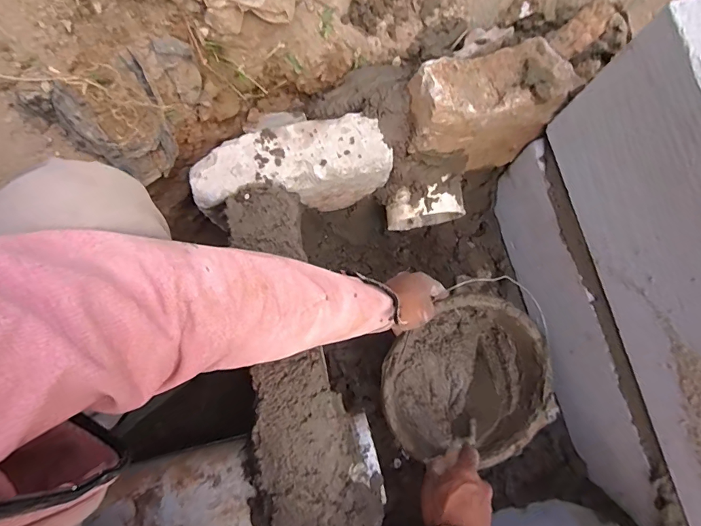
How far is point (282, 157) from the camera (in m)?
0.520
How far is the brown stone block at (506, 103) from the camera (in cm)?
52.5
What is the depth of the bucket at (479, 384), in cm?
58.5
